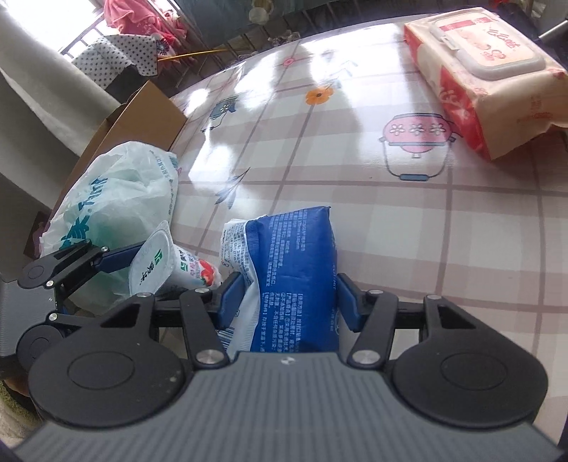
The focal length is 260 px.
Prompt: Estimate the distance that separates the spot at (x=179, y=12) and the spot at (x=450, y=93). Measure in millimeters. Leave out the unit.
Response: 1822

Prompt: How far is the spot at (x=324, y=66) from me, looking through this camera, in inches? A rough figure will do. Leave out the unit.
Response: 12

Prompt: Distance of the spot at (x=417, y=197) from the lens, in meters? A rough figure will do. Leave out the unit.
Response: 0.17

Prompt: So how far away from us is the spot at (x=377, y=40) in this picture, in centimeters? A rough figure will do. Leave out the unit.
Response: 28

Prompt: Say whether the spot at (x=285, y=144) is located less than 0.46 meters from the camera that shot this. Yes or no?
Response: Yes

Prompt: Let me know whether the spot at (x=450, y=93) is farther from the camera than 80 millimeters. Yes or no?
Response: Yes

